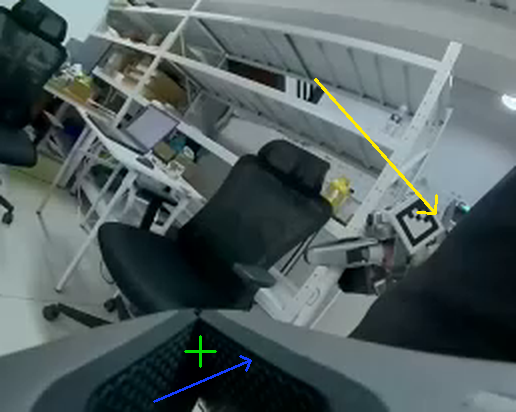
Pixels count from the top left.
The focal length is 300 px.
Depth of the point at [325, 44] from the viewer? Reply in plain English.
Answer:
The range from the camera to the point at [325, 44] is 1.67 m.
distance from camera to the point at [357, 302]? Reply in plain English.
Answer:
The point at [357, 302] appears at a camera distance of 2.35 m.
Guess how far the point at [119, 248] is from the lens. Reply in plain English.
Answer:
The z-distance from the camera to the point at [119, 248] is 0.99 m.
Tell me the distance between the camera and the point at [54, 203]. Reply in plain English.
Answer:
The point at [54, 203] sits 1.93 m from the camera.
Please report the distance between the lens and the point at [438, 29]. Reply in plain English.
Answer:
The point at [438, 29] appears at a camera distance of 1.89 m.
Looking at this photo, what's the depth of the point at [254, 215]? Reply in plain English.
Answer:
The range from the camera to the point at [254, 215] is 1.35 m.
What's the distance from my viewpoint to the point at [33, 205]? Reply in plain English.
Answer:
Along the camera's viewing axis, the point at [33, 205] is 1.68 m out.
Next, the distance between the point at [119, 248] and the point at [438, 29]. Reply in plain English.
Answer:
The Euclidean distance from the point at [119, 248] to the point at [438, 29] measures 2.48 m.
